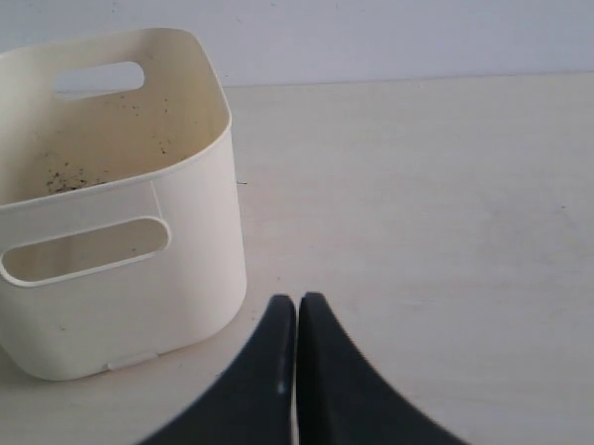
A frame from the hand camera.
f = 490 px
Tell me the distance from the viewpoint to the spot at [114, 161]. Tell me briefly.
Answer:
About 18.9 in from the camera.
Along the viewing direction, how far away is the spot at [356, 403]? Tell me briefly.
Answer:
I'd say 2.9 in.
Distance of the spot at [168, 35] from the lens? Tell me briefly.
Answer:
16.6 in from the camera.
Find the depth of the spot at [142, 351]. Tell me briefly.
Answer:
Maybe 12.5 in.
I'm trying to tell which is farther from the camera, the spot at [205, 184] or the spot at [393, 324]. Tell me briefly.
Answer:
That's the spot at [393, 324].
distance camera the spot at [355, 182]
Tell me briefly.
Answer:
Roughly 18.3 in from the viewpoint.
